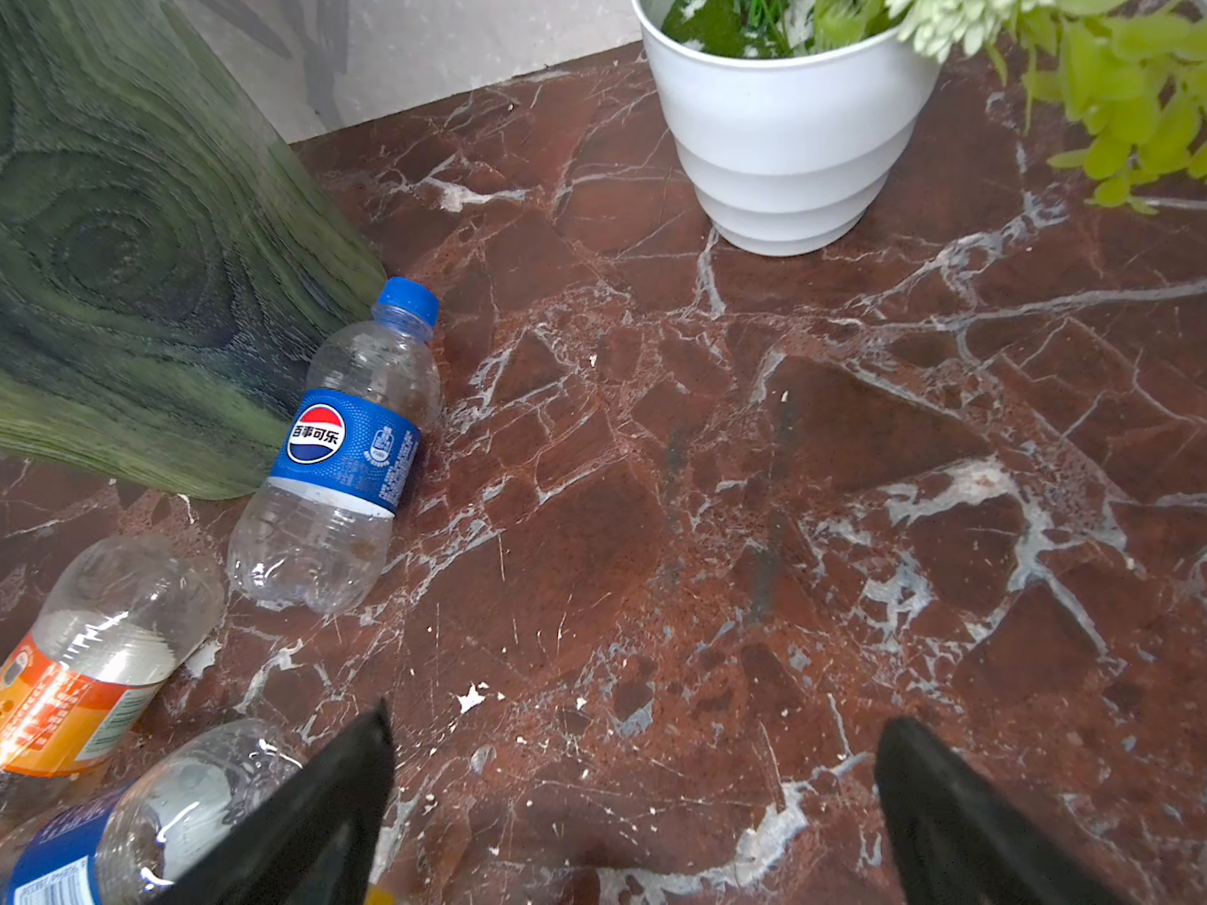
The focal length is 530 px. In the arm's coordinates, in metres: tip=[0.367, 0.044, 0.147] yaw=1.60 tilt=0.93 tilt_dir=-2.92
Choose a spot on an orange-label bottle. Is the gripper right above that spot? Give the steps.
Orange-label bottle: at (49, 719)
Where the gripper would land: (705, 717)
Error right in the picture ~ -0.277 m
Error up in the picture ~ 0.002 m
Picture right, in the arm's axes = (cos(yaw), sin(yaw)) = (cos(1.60), sin(1.60)) = (-0.029, 1.000)
Picture up, in the arm's axes = (-sin(yaw), cos(yaw)) = (-1.000, -0.029)
Move = error right * picture right + error up * picture up = -0.277 * (-0.029, 1.000) + 0.002 * (-1.000, -0.029) = (0.006, -0.277) m
Goal = tip + move = (0.367, 0.044) + (0.006, -0.277) = (0.373, -0.233) m
Length of the move = sqrt(0.006**2 + (-0.277)**2) = 0.277 m
Lined up (within 0.02 m)? 0.277 >= 0.02, so no
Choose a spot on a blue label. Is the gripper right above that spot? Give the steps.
Blue label: at (349, 445)
Where the gripper would land: (705, 717)
Error right in the picture ~ -0.148 m
Error up in the picture ~ 0.106 m
Picture right, in the arm's axes = (cos(yaw), sin(yaw)) = (cos(1.60), sin(1.60)) = (-0.029, 1.000)
Picture up, in the arm's axes = (-sin(yaw), cos(yaw)) = (-1.000, -0.029)
Move = error right * picture right + error up * picture up = -0.148 * (-0.029, 1.000) + 0.106 * (-1.000, -0.029) = (-0.102, -0.151) m
Goal = tip + move = (0.367, 0.044) + (-0.102, -0.151) = (0.265, -0.107) m
Length of the move = sqrt((-0.102)**2 + (-0.151)**2) = 0.182 m
Lined up (within 0.02 m)? 0.182 >= 0.02, so no
